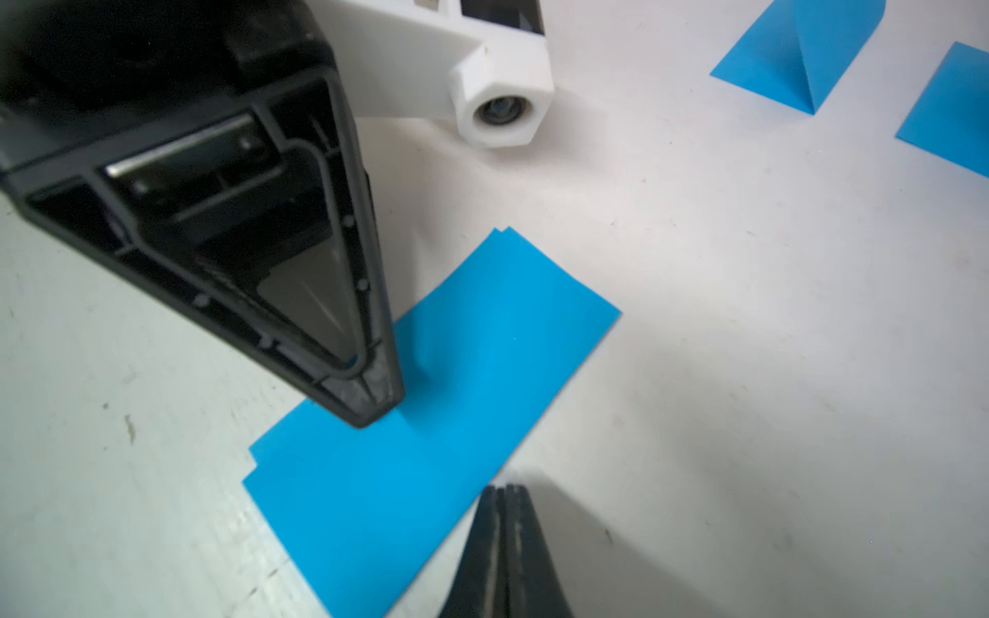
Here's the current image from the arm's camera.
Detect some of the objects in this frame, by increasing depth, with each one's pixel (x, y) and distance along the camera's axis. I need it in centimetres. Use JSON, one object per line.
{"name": "blue folded paper", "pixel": [359, 514], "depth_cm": 10.1}
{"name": "blue folded paper", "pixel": [797, 52], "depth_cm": 20.9}

